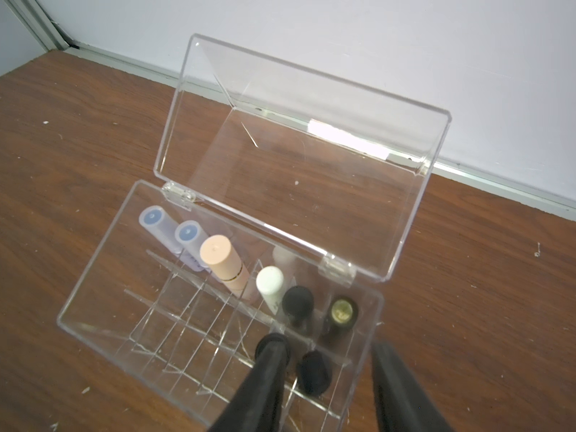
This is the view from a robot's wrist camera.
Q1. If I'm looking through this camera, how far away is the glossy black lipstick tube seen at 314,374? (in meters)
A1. 0.139

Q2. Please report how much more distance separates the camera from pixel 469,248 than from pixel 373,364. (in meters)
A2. 0.161

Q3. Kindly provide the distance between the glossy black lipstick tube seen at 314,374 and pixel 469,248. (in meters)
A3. 0.228

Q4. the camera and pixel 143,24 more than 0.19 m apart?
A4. yes

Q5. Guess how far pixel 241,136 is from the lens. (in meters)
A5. 0.371

